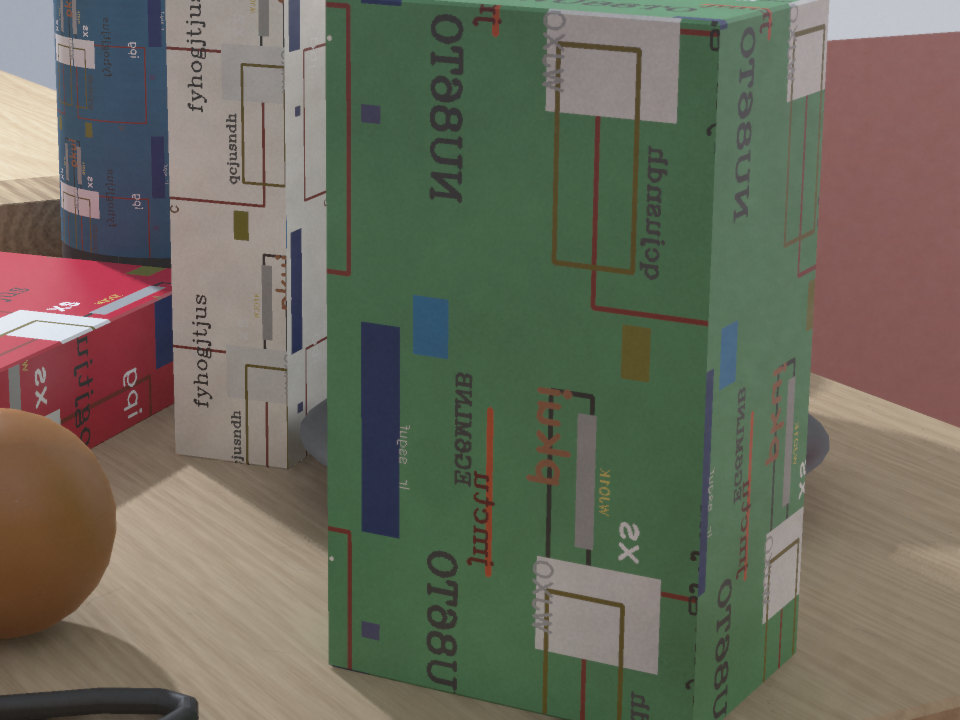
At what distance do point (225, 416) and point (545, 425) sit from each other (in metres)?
0.217

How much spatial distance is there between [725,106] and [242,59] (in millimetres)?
235

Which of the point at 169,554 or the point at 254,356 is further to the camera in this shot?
the point at 254,356

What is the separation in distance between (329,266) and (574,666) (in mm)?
107

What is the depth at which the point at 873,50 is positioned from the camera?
6.370m

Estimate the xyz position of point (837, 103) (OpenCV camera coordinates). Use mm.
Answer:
(834, -598, 5443)

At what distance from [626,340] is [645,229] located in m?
0.025

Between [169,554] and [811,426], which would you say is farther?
[811,426]

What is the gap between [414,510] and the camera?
542 millimetres

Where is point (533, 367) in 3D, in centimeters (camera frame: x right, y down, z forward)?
(1.2, 0.2, 51.8)

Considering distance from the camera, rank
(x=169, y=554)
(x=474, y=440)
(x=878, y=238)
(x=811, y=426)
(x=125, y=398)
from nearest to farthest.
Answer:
(x=474, y=440) → (x=169, y=554) → (x=811, y=426) → (x=125, y=398) → (x=878, y=238)

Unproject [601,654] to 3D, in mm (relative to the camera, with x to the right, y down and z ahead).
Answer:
(27, 66, 526)

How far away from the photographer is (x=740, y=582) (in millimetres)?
534

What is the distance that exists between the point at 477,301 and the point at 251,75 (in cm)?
19.1

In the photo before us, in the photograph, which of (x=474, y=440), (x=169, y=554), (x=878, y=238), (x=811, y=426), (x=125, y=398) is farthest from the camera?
(x=878, y=238)

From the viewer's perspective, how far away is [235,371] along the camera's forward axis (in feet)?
2.334

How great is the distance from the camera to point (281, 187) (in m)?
0.691

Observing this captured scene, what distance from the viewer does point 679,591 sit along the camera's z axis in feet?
1.683

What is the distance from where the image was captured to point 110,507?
57.4 cm

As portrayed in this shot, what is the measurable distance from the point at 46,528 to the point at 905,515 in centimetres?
26.0

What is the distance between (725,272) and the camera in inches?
19.67

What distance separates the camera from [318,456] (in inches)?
26.20

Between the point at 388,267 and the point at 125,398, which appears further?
the point at 125,398
